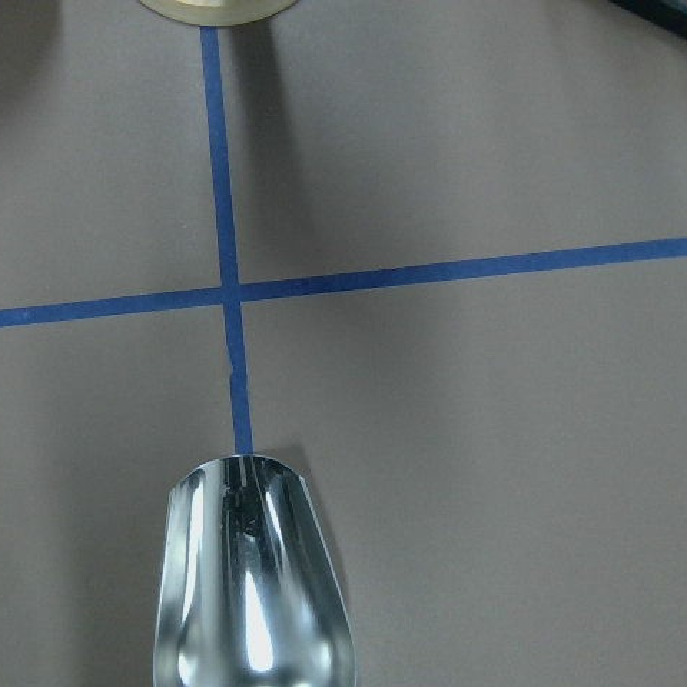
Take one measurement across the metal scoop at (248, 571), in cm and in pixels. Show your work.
Real size ≈ 8.6 cm
Edge pixels: (163, 571), (332, 571)
Size in the image = 332 − 163 = 169 px
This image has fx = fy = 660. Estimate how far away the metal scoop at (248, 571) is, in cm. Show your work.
Distance = focal length × real size ÷ size in the image = 660 × 8.6 ÷ 169 = 33.6 cm
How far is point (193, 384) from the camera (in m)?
0.370
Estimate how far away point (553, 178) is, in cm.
36.5
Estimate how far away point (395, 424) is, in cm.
36.1
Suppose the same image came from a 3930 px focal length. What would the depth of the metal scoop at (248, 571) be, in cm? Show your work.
Distance = focal length × real size ÷ size in the image = 3930 × 8.6 ÷ 169 = 200.0 cm
